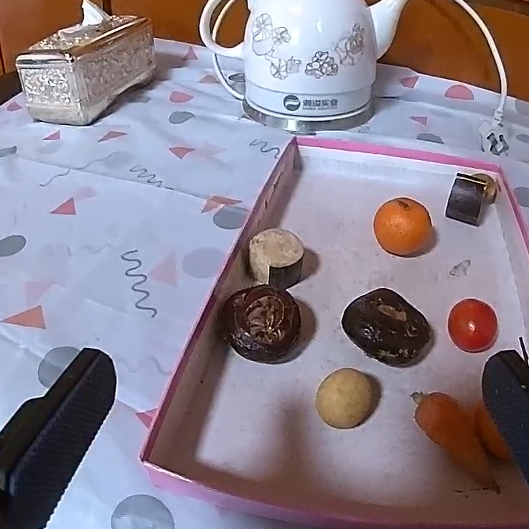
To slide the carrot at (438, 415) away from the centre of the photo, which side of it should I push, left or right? left
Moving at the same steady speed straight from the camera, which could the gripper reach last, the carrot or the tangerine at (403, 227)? the tangerine
